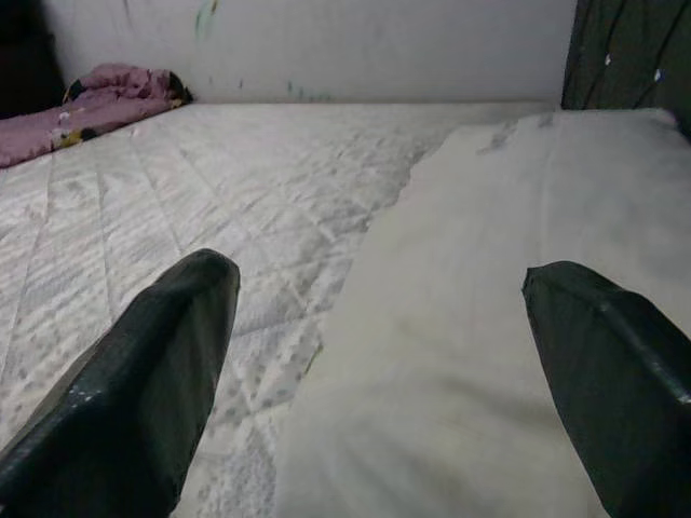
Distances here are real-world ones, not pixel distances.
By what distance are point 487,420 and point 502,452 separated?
0.01 m

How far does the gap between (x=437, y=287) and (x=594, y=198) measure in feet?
0.39

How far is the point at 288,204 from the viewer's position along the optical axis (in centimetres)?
71.8

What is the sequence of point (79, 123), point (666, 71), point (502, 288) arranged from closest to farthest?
point (502, 288) < point (666, 71) < point (79, 123)

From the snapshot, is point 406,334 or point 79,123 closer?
point 406,334

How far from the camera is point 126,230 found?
0.67 m

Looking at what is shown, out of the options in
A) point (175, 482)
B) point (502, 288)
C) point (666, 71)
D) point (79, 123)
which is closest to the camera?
point (175, 482)

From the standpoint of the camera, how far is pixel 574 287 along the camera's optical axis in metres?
0.08

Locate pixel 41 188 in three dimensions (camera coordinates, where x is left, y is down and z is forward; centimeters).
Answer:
(60.6, -13.3, 87.5)

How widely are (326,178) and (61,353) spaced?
0.51 m

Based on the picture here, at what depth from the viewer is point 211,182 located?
833 mm

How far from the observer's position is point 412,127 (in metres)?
1.09

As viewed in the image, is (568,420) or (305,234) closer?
(568,420)

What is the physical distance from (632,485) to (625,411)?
0.037ft

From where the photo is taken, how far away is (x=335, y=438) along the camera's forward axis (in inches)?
8.65

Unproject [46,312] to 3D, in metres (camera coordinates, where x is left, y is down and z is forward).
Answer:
(0.334, 0.064, 0.492)

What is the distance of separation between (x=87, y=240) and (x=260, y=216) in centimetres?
25.6

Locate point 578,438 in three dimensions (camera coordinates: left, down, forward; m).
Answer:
(-0.043, 0.034, 0.082)

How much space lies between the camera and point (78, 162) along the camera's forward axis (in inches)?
40.11

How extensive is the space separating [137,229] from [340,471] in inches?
22.64

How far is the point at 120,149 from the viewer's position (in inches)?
43.29

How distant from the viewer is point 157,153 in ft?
3.39

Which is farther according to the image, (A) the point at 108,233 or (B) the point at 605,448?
(A) the point at 108,233
